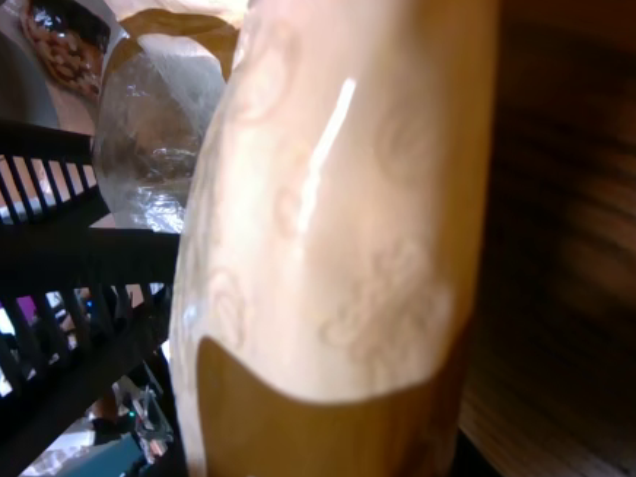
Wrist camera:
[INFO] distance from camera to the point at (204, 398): 2.5 inches.
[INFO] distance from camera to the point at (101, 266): 4.1 inches.
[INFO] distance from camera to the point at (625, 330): 2.5 inches.
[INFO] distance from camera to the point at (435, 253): 2.1 inches.
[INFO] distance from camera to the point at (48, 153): 6.1 inches.
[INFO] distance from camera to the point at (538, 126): 2.4 inches.
